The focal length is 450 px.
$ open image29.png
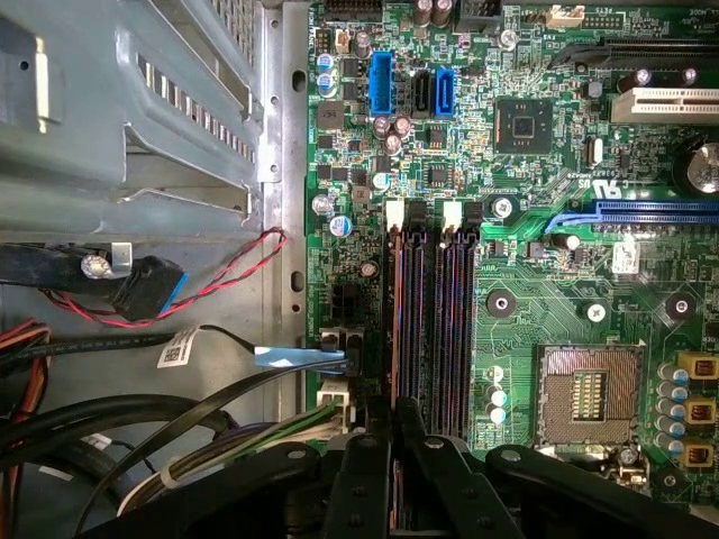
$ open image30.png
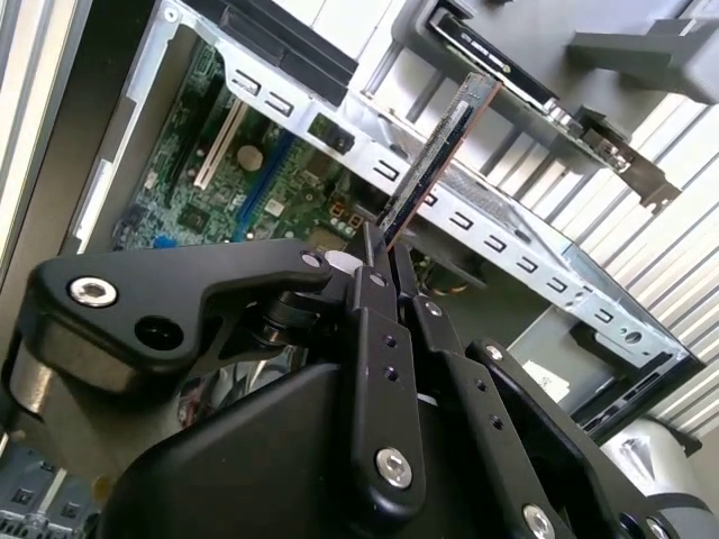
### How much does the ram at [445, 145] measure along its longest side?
0.057 m

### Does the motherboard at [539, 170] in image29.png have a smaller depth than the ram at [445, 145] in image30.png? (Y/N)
N

